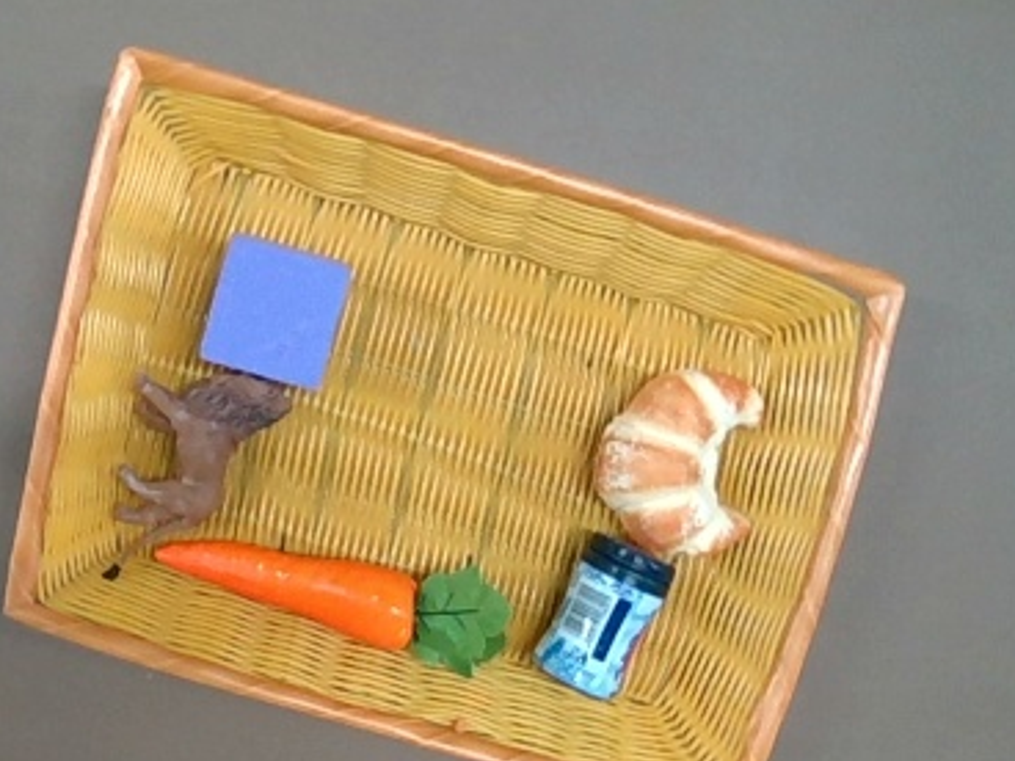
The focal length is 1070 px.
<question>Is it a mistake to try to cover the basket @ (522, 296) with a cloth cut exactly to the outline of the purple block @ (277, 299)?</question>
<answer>Yes</answer>
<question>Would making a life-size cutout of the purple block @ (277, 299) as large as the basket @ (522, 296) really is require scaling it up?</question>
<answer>Yes</answer>
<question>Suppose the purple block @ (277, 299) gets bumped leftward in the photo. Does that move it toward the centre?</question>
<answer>No</answer>
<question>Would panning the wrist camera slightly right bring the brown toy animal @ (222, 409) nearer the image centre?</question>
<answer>No</answer>
